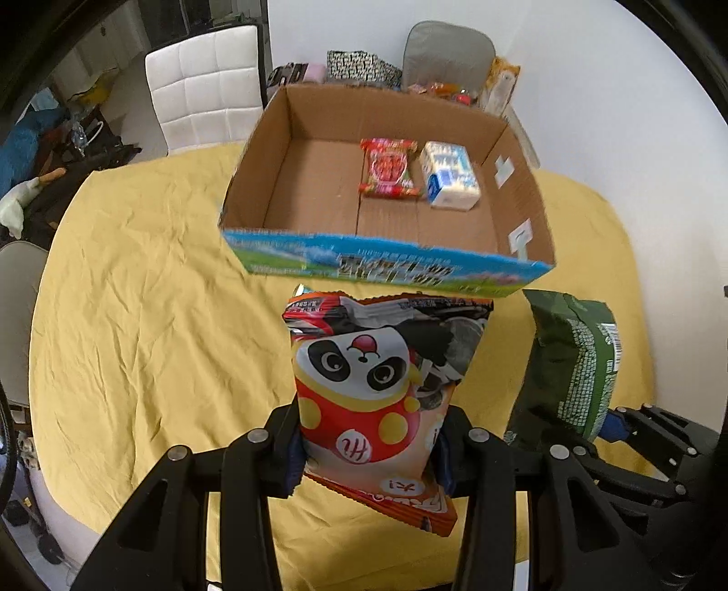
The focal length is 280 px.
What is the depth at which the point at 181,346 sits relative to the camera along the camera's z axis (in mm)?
250

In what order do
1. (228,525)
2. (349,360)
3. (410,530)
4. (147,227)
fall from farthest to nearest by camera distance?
(147,227)
(410,530)
(349,360)
(228,525)

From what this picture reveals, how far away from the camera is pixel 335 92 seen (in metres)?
0.265

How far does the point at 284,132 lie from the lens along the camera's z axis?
11.79 inches

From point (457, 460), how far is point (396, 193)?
29.4 centimetres

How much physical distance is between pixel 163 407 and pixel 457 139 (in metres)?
0.493

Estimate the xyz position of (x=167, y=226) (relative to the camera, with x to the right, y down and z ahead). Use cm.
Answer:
(-25.1, -10.2, 28.3)

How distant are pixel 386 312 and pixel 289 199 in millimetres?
277

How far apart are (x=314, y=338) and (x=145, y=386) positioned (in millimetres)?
287

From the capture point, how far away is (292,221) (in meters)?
0.298

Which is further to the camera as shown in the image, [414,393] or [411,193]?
[411,193]

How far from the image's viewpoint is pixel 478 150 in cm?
33.5

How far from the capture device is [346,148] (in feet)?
1.109

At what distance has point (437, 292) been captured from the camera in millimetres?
299

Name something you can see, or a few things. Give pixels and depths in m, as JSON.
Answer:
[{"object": "panda snack bag", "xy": [377, 391], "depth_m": 0.076}, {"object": "cardboard box", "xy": [523, 191], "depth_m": 0.269}]

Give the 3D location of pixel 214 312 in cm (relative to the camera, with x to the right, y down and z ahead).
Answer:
(-15.7, 0.6, 26.4)

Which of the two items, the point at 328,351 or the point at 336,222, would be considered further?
the point at 336,222

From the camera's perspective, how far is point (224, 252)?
0.929 feet
